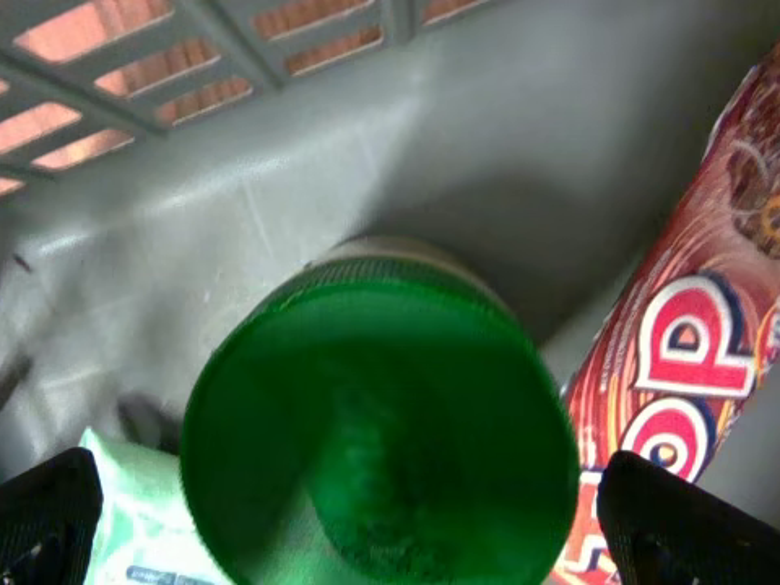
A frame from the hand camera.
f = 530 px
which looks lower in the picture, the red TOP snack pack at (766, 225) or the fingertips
In the picture, the fingertips appear lower than the red TOP snack pack at (766, 225).
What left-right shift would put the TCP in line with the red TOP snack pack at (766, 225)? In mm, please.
Approximately 110 mm right.
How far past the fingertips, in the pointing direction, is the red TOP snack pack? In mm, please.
59 mm.
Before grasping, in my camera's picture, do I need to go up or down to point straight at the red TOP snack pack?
That's a move up.
